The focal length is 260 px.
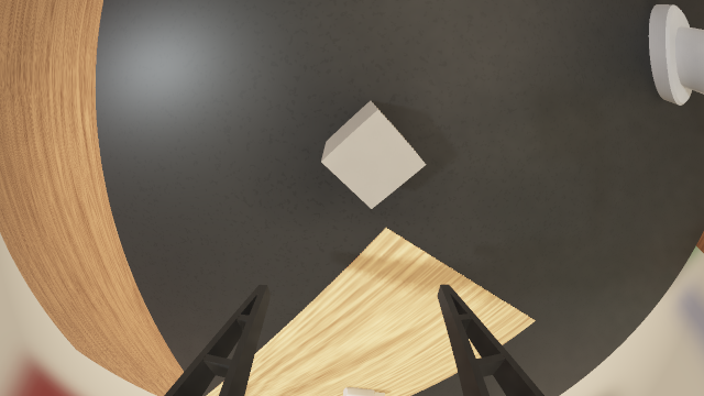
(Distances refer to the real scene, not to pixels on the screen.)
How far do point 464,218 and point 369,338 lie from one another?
0.131 meters

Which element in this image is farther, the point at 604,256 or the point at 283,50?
the point at 604,256

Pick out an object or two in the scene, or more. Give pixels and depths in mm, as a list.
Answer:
- cube (371,155): 96 mm
- plug (361,392): 250 mm

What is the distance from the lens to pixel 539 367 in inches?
11.85

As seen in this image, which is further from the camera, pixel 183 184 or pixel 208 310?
pixel 208 310

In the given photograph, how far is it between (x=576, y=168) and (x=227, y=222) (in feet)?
0.753

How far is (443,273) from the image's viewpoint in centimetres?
16.5

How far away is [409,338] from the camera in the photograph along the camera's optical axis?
202 millimetres

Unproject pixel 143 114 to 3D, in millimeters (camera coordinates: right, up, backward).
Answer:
(-117, 47, -109)

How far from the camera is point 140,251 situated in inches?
6.09

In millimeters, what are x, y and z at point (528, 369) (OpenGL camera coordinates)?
(286, -278, -292)

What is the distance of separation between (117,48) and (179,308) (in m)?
0.210

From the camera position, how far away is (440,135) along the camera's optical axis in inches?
4.80

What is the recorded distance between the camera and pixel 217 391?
28.8cm

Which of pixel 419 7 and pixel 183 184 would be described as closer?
pixel 419 7

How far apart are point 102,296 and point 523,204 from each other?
254.0 cm

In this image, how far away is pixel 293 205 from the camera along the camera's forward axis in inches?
5.44

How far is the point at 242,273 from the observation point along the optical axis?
0.532 ft
